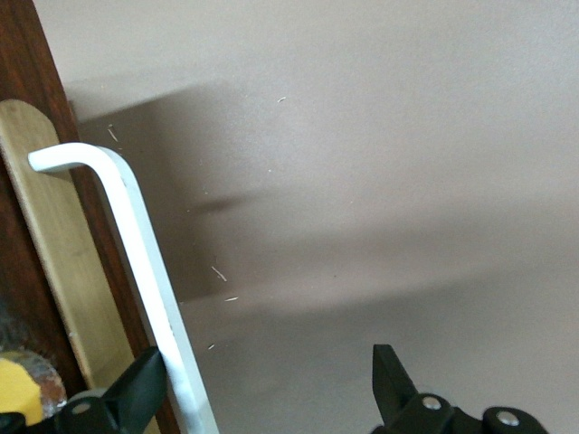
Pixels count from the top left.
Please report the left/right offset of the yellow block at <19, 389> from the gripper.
Estimate: 8.9 centimetres to the left.
